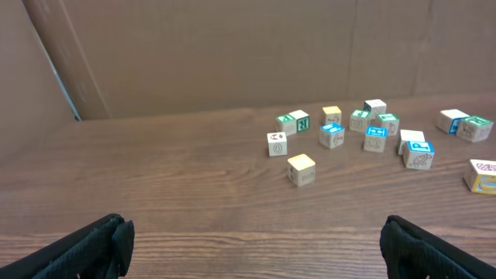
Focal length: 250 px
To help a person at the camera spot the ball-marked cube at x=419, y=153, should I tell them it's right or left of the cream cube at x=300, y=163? Right.
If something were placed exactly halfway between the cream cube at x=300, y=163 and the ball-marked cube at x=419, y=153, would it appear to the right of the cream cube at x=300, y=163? Yes.
